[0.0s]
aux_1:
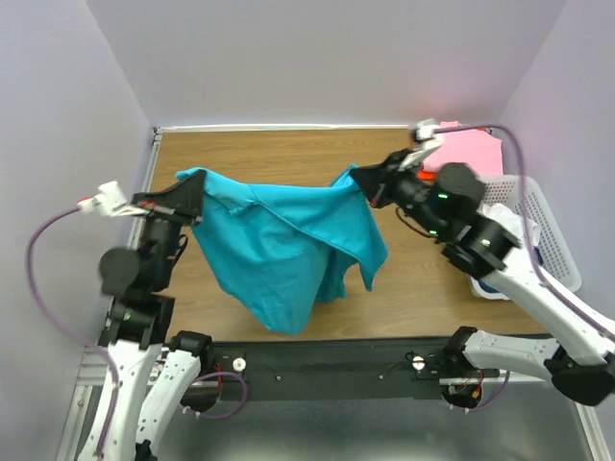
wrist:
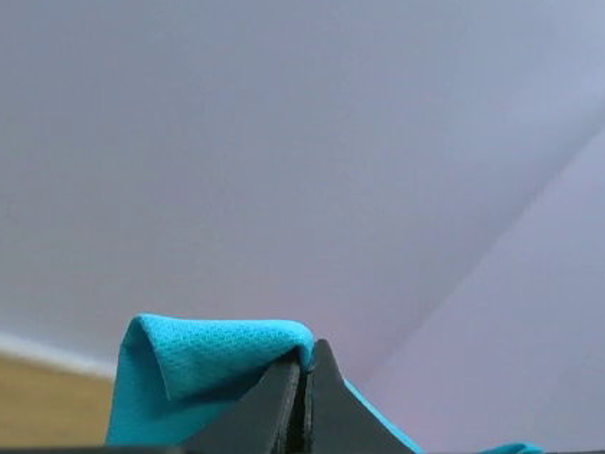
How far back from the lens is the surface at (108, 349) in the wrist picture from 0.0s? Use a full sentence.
Along the camera's viewing axis, the surface at (108, 349) in the wrist picture from 0.0s is 835mm out.
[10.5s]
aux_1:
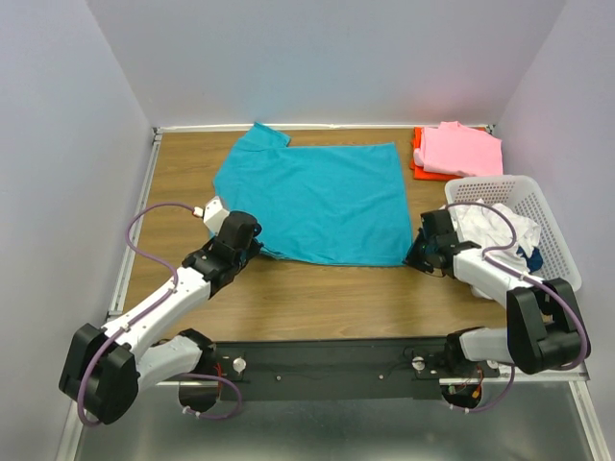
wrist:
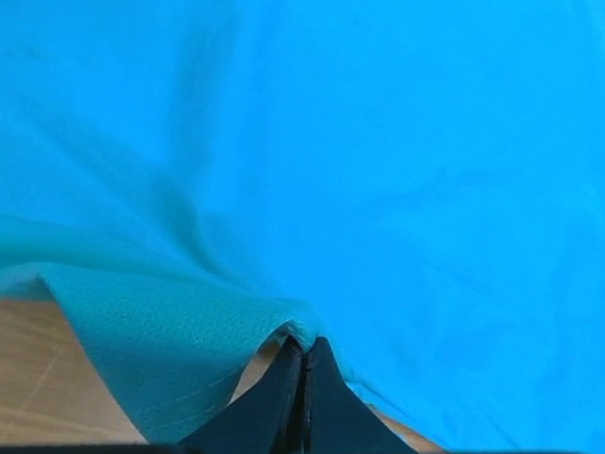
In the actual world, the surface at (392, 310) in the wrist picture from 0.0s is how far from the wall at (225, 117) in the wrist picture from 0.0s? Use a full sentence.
The wall at (225, 117) in the wrist picture from 0.0s lies at a distance from the surface at (392, 310) in the wrist picture from 0.0s of about 512mm.
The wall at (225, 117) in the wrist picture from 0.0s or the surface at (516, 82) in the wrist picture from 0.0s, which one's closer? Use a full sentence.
The surface at (516, 82) in the wrist picture from 0.0s and the wall at (225, 117) in the wrist picture from 0.0s differ in depth, and the closer of them is the wall at (225, 117) in the wrist picture from 0.0s.
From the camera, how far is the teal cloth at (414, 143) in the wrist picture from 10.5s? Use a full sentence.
From the look of it, the teal cloth at (414, 143) in the wrist picture from 10.5s is 276mm from the camera.
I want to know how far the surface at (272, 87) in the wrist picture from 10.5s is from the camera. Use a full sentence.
The camera sees the surface at (272, 87) in the wrist picture from 10.5s at a depth of 245mm.
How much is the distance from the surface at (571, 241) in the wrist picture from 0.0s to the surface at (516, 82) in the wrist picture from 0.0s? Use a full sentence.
Measured in 3D, the distance from the surface at (571, 241) in the wrist picture from 0.0s to the surface at (516, 82) in the wrist picture from 0.0s is 311mm.
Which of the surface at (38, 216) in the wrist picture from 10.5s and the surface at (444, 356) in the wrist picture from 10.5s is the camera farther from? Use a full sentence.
Out of the surface at (38, 216) in the wrist picture from 10.5s and the surface at (444, 356) in the wrist picture from 10.5s, the one further from the camera is the surface at (444, 356) in the wrist picture from 10.5s.
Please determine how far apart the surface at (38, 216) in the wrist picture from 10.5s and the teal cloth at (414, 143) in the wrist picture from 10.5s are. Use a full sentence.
The surface at (38, 216) in the wrist picture from 10.5s and the teal cloth at (414, 143) in the wrist picture from 10.5s are 168mm apart.
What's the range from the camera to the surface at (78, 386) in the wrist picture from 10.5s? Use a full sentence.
The camera sees the surface at (78, 386) in the wrist picture from 10.5s at a depth of 213mm.
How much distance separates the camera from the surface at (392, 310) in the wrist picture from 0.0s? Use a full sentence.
The photo places the surface at (392, 310) in the wrist picture from 0.0s at a depth of 1041mm.
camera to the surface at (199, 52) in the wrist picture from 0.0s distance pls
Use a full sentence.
From where the picture was taken, the surface at (199, 52) in the wrist picture from 0.0s is about 654mm away.
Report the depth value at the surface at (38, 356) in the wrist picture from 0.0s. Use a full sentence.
The camera sees the surface at (38, 356) in the wrist picture from 0.0s at a depth of 764mm.
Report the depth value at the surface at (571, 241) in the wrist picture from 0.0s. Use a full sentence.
From the lens, the surface at (571, 241) in the wrist picture from 0.0s is about 968mm away.
